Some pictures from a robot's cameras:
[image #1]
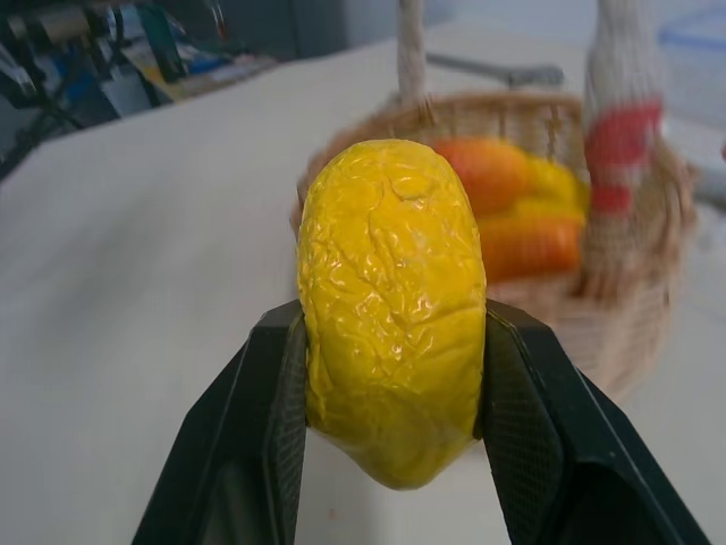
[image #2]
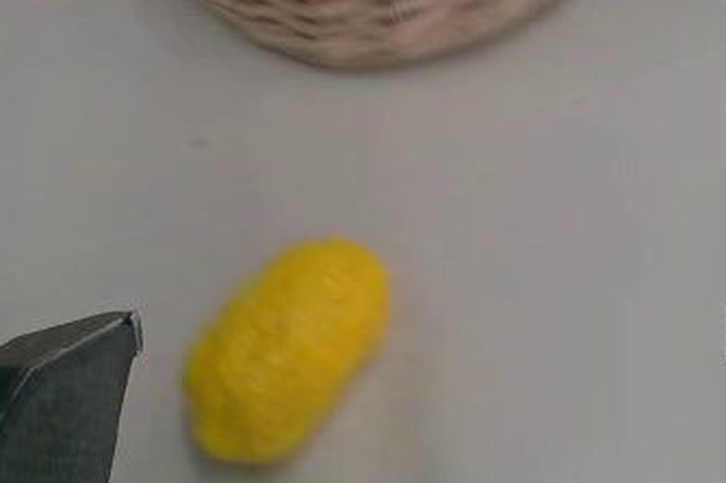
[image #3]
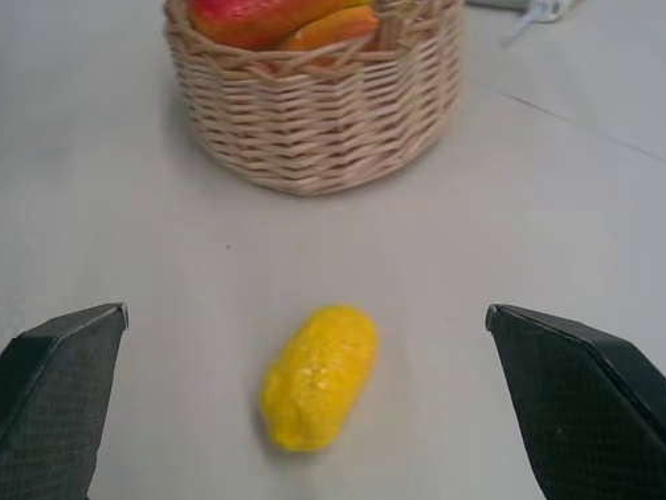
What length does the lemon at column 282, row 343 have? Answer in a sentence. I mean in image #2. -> That's around 7.7 centimetres.
